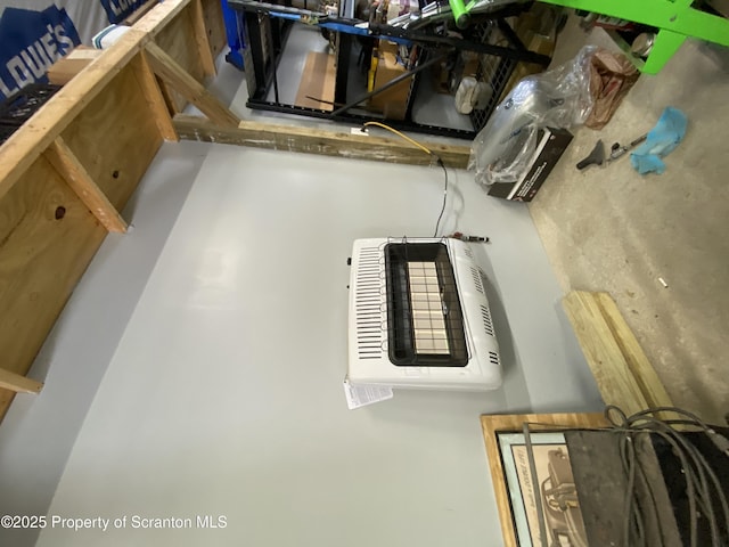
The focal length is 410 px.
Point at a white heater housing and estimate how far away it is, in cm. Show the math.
Pixel: (420, 316)
Edge pixels: (363, 239), (474, 390)
Apparent size = sqrt((474 - 363)^2 + (390 - 239)^2) = 187 px
Actual size: about 69.6 cm
Distance = focal length * actual size / apparent size = 410 * 69.6 / 187 = 152.6 cm
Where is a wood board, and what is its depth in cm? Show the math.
Pixel: (319, 143)
Edge pixels: (175, 127), (467, 158)
Apparent size = sqrt((467 - 175)^2 + (158 - 127)^2) = 294 px
Actual size: about 156.5 cm
Distance = focal length * actual size / apparent size = 410 * 156.5 / 294 = 218.2 cm
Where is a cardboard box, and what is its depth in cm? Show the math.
Pixel: (538, 166)
Edge pixels: (507, 198), (566, 130)
Apparent size = sqrt((566 - 507)^2 + (198 - 130)^2) = 90 px
Actual size: about 42.1 cm
Distance = focal length * actual size / apparent size = 410 * 42.1 / 90 = 191.8 cm
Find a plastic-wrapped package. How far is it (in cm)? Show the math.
Pixel: (530, 117)
Edge pixels: (475, 174), (596, 50)
Apparent size = sqrt((596 - 475)^2 + (174 - 50)^2) = 173 px
Actual size: about 77.2 cm
Distance = focal length * actual size / apparent size = 410 * 77.2 / 173 = 183.0 cm
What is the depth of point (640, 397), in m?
1.422
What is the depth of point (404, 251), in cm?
168.7
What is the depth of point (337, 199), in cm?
204.6
